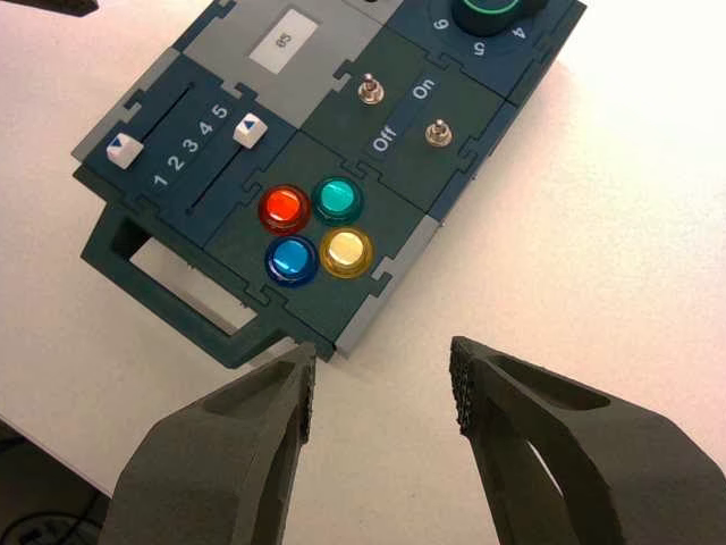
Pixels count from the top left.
Measured from the camera, the spot at (134, 41) is forty-two centimetres away.
The distance between the lens and the spot at (52, 341) is thirty-five centimetres.
The real-world distance between the spot at (330, 212) and the spot at (666, 433) is approximately twenty-three centimetres.
The picture puts the spot at (666, 433) at a depth of eight centimetres.
The estimated depth of the spot at (353, 506) from the camera is thirty-four centimetres.
